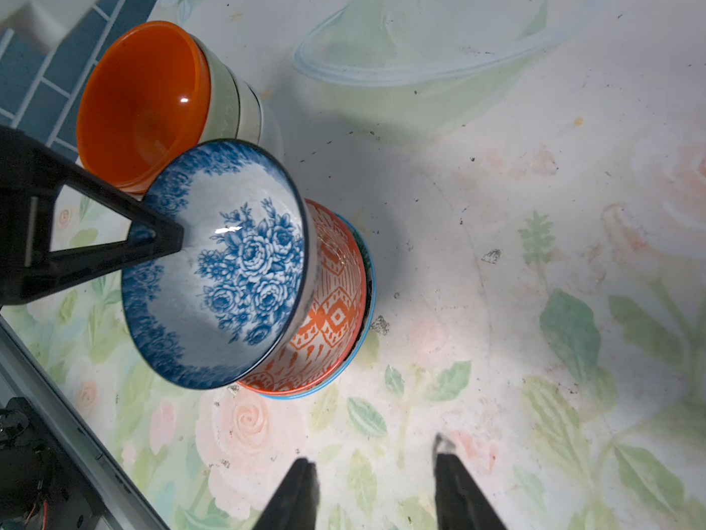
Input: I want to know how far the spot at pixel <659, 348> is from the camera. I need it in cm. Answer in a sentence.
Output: The z-distance from the camera to the spot at pixel <659, 348> is 18.6 centimetres.
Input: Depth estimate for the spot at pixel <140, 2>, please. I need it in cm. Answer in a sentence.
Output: The camera's distance to the spot at pixel <140, 2> comes out to 54.7 centimetres.
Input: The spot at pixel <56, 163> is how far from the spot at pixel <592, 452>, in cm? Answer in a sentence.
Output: The spot at pixel <592, 452> and the spot at pixel <56, 163> sit about 29.0 centimetres from each other.
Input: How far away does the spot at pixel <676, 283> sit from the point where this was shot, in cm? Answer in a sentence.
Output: Relative to the camera, the spot at pixel <676, 283> sits at a depth of 19.0 centimetres.
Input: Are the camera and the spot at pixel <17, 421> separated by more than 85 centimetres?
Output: No
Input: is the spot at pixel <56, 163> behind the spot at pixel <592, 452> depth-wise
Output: No
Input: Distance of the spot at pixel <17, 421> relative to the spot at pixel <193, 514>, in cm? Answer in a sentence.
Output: distance from the spot at pixel <193, 514> to the spot at pixel <17, 421> is roughly 26.2 centimetres
